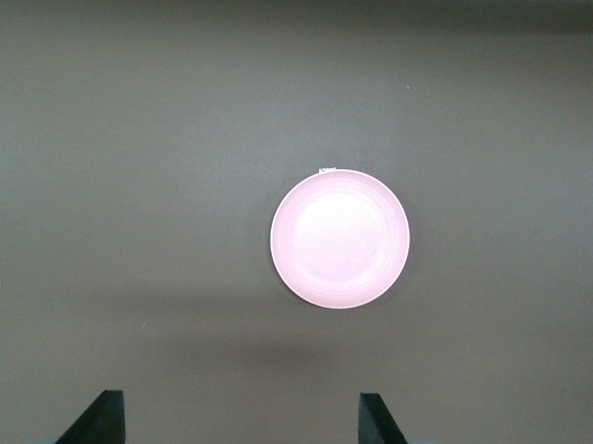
fingertips to the pink plate located at (340, 239) ... 0.439 m
